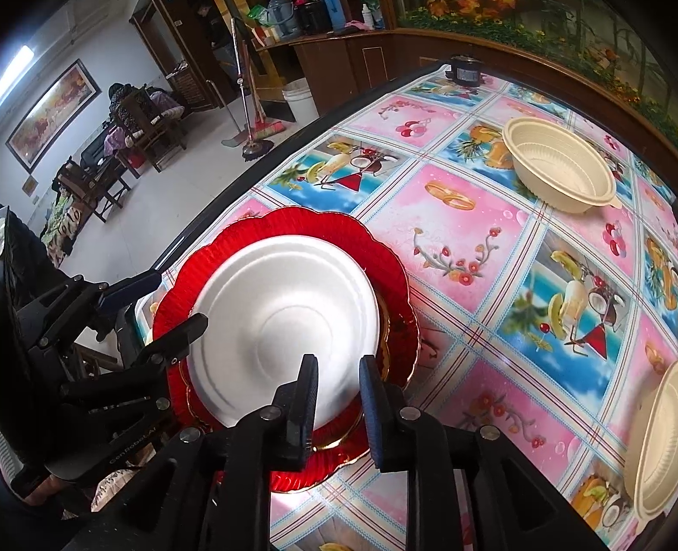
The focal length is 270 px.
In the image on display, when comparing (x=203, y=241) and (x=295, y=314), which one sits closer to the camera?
(x=295, y=314)

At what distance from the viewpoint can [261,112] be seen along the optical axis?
1912mm

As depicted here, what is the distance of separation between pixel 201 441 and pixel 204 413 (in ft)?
0.401

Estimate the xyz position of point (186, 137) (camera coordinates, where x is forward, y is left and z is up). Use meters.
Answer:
(2.607, 1.902, 1.782)

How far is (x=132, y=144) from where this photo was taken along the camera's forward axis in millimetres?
1921

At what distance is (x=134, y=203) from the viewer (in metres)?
2.142

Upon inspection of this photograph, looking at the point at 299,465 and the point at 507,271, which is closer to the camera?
the point at 299,465

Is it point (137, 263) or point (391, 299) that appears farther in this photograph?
point (137, 263)

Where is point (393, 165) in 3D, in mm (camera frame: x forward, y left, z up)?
(279, -62, 125)

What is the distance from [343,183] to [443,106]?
9.48 inches

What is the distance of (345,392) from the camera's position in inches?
5.03

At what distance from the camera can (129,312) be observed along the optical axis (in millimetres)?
261

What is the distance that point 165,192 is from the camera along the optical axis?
1979 mm

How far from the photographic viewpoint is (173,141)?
7.927 ft

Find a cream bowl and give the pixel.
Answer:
(560, 168)

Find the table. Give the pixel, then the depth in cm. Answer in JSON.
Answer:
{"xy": [491, 271], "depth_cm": 19.4}

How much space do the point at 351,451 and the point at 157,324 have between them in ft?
0.594

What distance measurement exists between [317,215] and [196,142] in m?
3.035

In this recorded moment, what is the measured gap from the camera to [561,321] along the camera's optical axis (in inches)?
6.19
